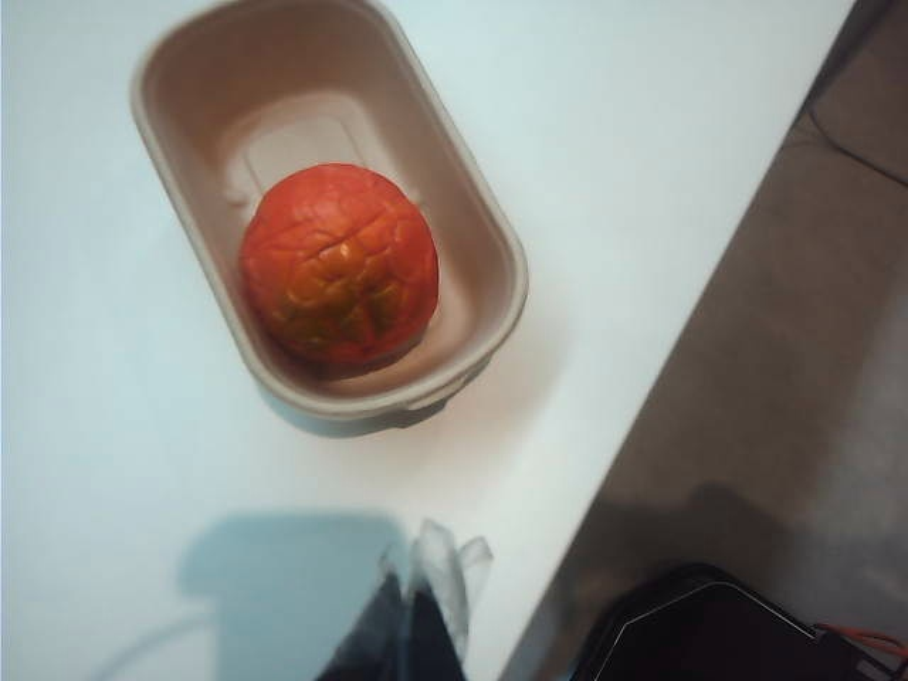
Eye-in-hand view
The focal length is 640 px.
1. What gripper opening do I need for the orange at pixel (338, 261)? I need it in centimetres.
~6.8 centimetres
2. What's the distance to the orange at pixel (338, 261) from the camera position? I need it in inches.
~8.5 inches
